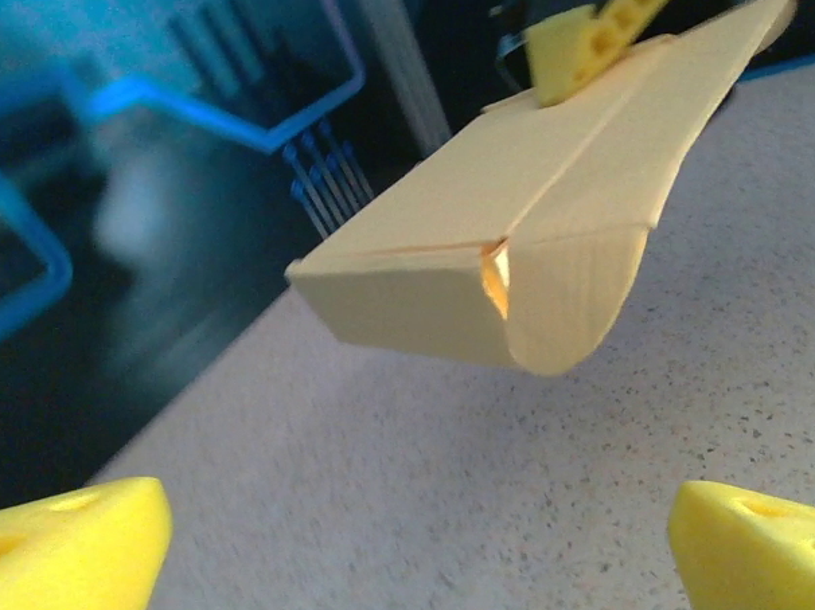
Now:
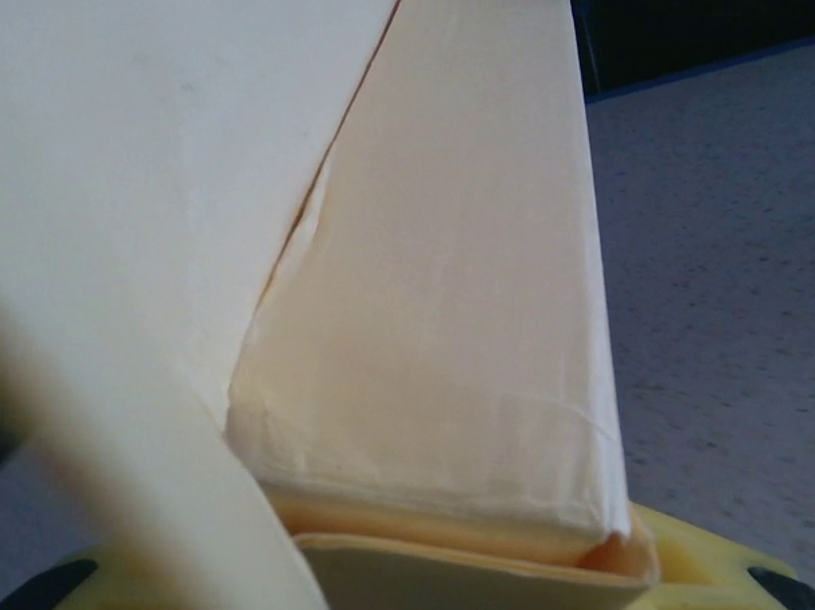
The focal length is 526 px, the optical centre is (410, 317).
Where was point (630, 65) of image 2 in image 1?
hidden
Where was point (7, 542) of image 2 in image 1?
hidden
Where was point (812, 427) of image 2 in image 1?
out of view
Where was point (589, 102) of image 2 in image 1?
hidden
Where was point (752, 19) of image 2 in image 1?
out of view
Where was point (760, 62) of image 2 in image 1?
out of view
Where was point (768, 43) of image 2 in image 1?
out of view
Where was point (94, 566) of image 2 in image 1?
on the gripper
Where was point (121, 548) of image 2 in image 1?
on the gripper
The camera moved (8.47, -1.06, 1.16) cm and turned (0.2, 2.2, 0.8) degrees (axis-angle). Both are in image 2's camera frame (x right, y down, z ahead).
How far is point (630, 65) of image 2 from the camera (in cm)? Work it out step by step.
In image 1: hidden, so can't triangulate
Depth ≈ 59.9 cm
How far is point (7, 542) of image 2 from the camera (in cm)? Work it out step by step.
In image 1: hidden, so can't triangulate
Depth ≈ 35.3 cm
